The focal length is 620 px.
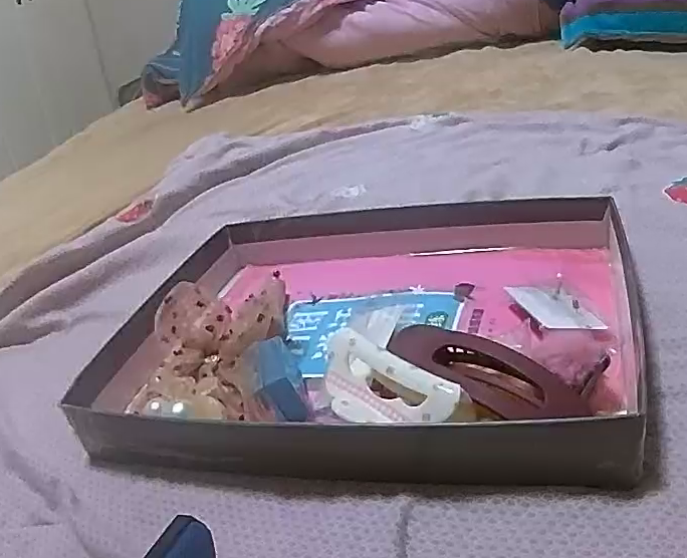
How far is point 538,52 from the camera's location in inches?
45.25

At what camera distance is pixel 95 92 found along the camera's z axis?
9.263 feet

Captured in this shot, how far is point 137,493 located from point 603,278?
0.308m

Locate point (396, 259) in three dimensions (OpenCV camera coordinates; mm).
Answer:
(39, -15, 455)

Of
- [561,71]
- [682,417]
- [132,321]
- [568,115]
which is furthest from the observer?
[561,71]

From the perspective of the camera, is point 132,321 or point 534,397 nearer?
point 534,397

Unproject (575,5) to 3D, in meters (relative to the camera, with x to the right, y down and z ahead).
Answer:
(0.456, -0.593, 1.147)

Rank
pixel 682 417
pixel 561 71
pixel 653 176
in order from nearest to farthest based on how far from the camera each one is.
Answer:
pixel 682 417
pixel 653 176
pixel 561 71

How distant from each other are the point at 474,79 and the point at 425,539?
90.4 centimetres

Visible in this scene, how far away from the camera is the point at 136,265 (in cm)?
54.2

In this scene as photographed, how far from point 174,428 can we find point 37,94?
274.7 centimetres

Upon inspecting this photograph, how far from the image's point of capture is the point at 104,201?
34.58 inches

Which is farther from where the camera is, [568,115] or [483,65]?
[483,65]

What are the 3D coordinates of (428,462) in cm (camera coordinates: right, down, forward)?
(3.5, 7.7, 25.0)

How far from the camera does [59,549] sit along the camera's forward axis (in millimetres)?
277

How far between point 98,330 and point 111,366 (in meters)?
0.114

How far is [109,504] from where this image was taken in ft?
0.976

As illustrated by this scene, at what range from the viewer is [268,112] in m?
1.135

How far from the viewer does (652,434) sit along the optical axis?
0.246m

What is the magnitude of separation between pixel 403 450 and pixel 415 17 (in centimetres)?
124.1

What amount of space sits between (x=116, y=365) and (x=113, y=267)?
191 mm

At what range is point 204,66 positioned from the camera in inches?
56.23

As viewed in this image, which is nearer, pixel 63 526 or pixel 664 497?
pixel 664 497
